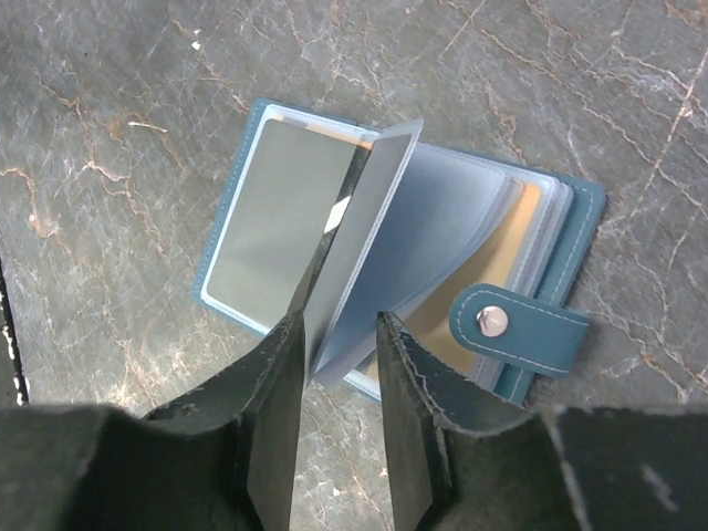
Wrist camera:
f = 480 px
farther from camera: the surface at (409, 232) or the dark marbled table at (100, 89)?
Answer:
dark marbled table at (100, 89)
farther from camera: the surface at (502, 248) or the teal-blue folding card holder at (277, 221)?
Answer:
teal-blue folding card holder at (277, 221)
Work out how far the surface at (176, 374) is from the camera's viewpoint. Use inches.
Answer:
9.5
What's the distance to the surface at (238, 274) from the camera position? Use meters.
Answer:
0.212
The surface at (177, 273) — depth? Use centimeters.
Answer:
24.9
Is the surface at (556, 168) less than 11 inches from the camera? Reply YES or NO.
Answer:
YES
